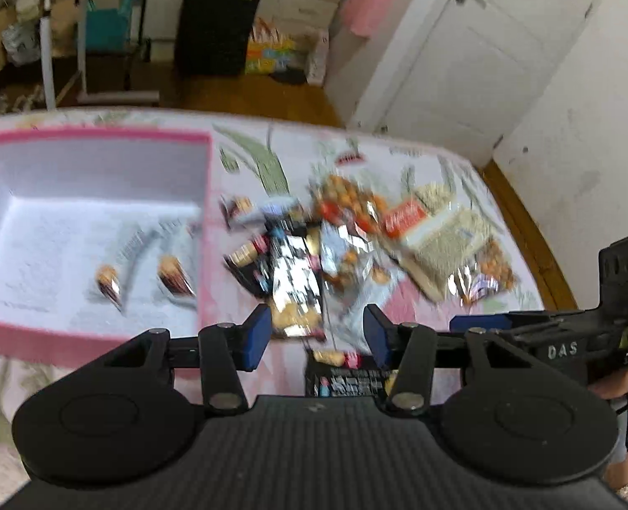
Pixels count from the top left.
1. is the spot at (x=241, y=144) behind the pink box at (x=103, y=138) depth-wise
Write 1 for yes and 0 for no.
1
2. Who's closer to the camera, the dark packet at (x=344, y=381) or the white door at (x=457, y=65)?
the dark packet
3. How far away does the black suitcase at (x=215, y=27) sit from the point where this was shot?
1.097 metres
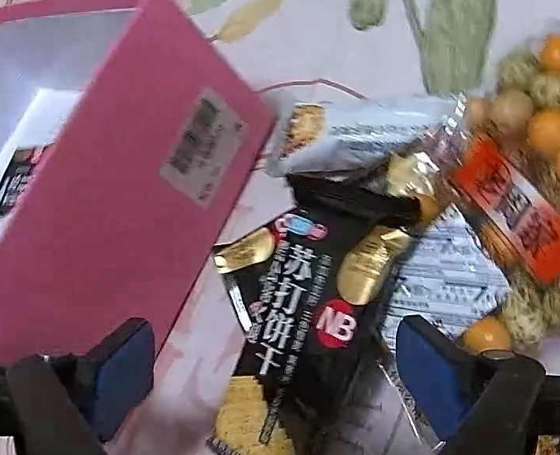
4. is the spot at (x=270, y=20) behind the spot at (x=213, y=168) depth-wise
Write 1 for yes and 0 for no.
1
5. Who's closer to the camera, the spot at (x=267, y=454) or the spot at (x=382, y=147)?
the spot at (x=267, y=454)
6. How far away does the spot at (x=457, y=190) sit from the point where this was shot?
0.200 metres
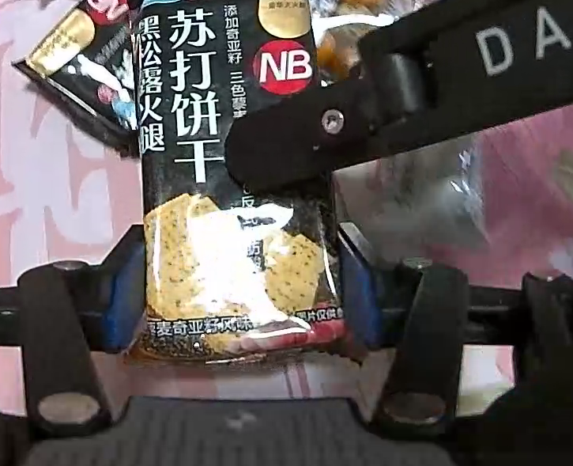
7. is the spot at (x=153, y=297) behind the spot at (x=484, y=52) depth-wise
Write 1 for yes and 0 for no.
1
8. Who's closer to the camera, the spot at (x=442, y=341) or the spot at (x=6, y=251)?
the spot at (x=442, y=341)
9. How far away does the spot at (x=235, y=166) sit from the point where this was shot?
0.142 metres
